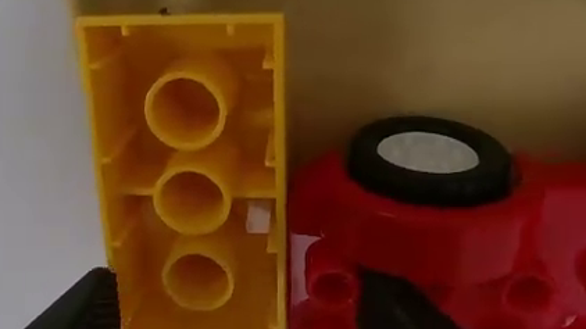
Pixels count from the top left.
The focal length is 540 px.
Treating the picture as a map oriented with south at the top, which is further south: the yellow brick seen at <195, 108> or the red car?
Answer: The yellow brick.
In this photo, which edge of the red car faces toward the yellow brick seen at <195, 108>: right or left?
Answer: Left.
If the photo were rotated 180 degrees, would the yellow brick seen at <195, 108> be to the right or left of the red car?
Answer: Right.
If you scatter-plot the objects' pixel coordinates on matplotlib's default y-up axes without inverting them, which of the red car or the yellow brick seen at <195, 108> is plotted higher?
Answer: The red car.
